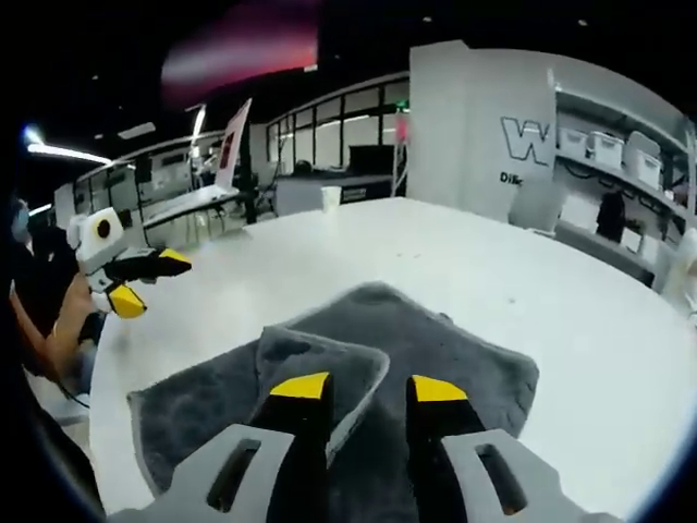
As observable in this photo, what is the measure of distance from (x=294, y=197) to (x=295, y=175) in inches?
15.75

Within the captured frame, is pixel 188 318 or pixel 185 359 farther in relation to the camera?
pixel 188 318

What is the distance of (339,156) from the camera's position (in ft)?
13.808

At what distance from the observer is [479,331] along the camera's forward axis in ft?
0.842

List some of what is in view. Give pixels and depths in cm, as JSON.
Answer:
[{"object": "white table", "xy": [545, 294], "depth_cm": 32.5}, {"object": "grey towel", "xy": [381, 369], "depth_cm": 14.2}]

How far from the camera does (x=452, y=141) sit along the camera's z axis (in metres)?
2.066

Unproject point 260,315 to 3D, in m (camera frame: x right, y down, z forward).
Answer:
(-0.134, 0.058, 0.284)

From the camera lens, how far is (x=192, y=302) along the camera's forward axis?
298mm

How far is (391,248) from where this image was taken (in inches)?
19.26

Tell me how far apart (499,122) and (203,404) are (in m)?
2.828

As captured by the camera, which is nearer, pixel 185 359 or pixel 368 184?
pixel 185 359

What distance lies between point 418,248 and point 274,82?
4.794 meters

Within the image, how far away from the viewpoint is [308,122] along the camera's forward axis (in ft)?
14.752

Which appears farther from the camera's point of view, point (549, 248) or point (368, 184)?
point (368, 184)

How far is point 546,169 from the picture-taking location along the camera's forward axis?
1.593 metres

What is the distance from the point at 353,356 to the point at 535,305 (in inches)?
12.73

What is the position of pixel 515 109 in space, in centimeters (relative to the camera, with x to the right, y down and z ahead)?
(160.2, -168.9, 154.1)

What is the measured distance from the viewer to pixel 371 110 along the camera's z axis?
3.276 meters
